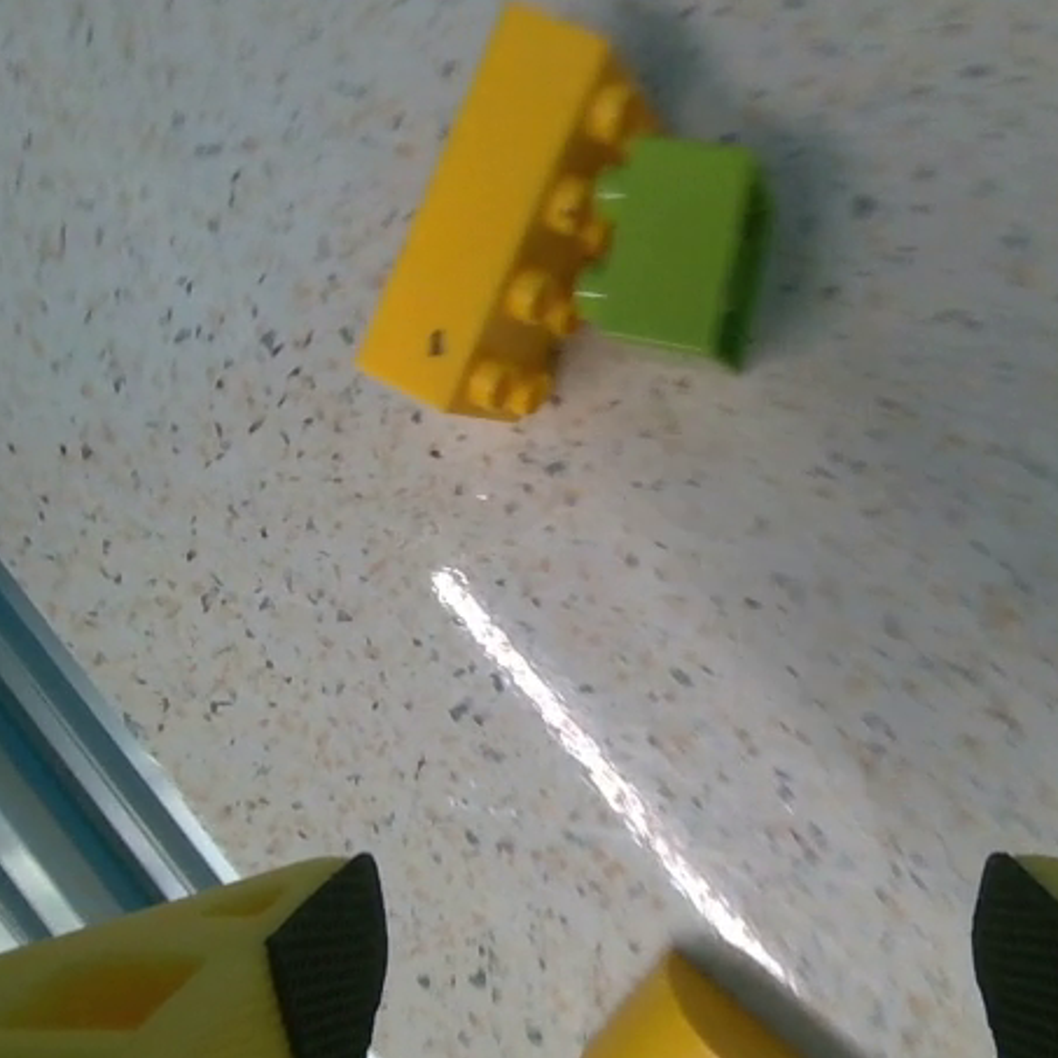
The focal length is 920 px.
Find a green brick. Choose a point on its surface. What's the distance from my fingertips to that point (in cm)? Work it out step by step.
Where the fingertips would meet: pixel (680, 893), depth: about 9.3 cm
Green brick: pixel (687, 204), depth: about 13.8 cm
Forward = object depth - fingertip depth = 13.8 - 9.3 = 4.5 cm
Right of the fingertips: about 0.2 cm
Down from the fingertips: about -8.7 cm
Straight-line distance = sqrt(forward^2 + right^2 + down^2) = sqrt(4.5^2 + 0.2^2 + (-8.7)^2) = 9.8 cm
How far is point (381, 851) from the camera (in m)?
0.195
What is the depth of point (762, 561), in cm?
17.2
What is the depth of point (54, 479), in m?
0.206
